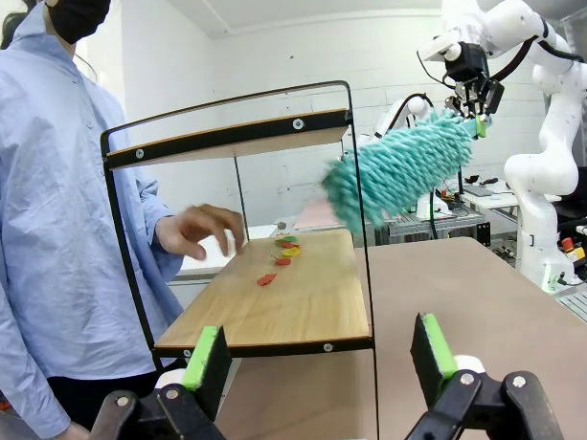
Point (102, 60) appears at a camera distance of 5 ft.
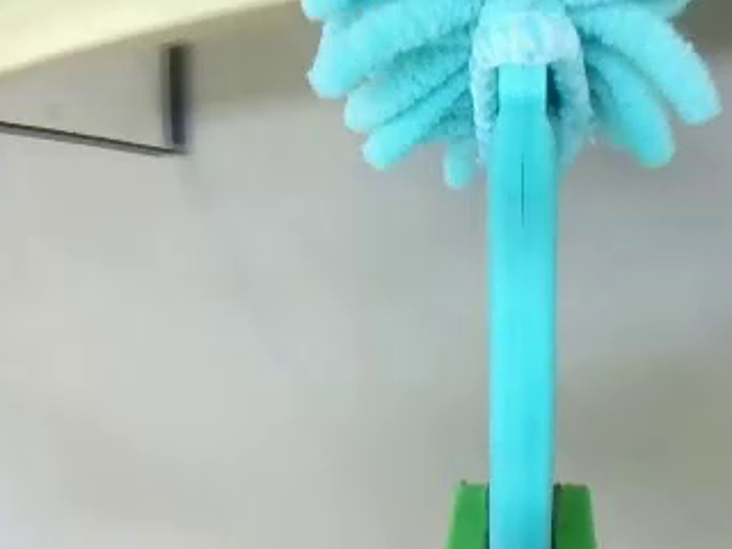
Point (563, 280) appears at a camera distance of 1 ft.
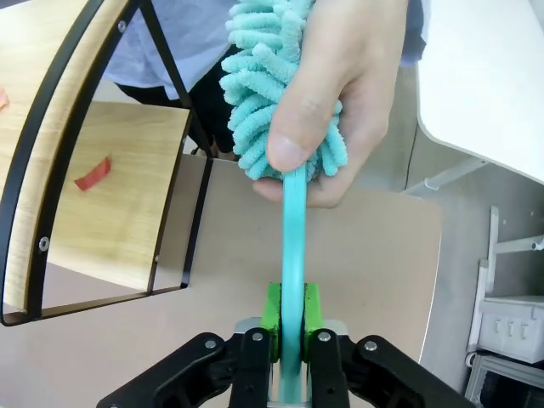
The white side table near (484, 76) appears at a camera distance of 2 ft.
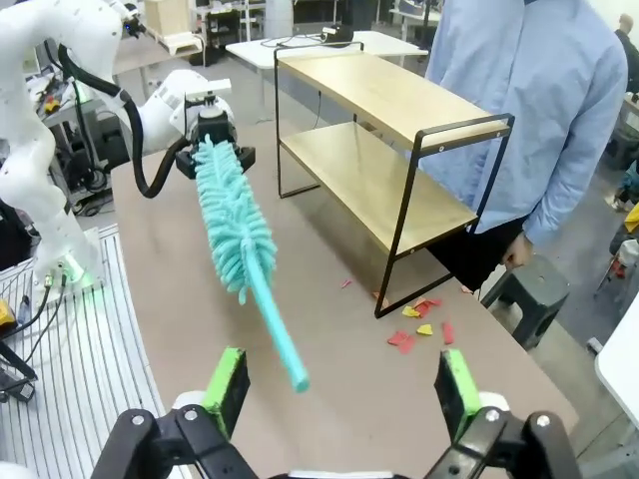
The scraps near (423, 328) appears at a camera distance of 2 ft.
